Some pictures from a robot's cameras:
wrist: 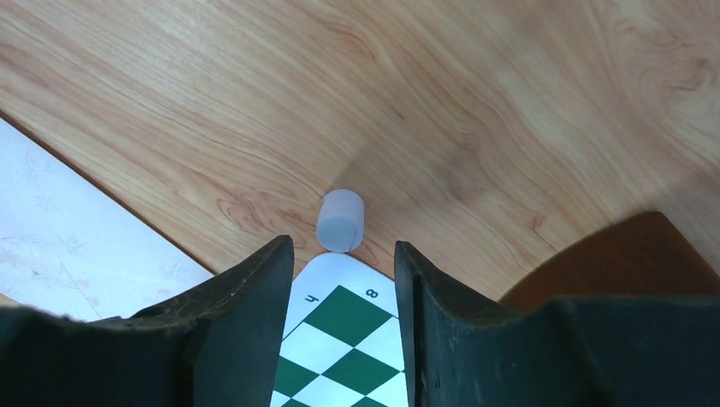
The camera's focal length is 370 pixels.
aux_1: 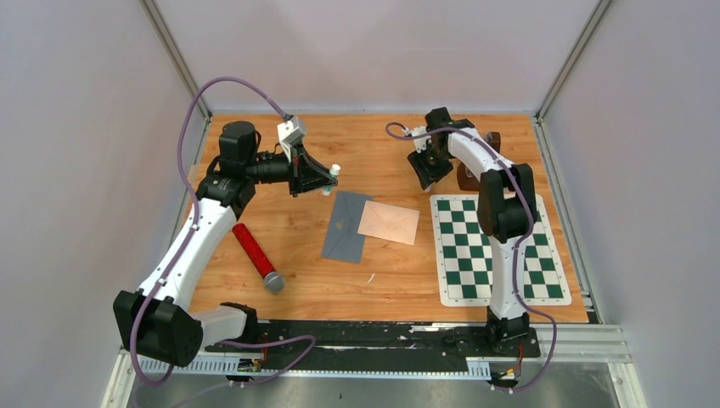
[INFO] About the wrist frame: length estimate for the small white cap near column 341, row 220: 2.8 centimetres
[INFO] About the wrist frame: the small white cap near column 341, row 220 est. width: 1.9 centimetres
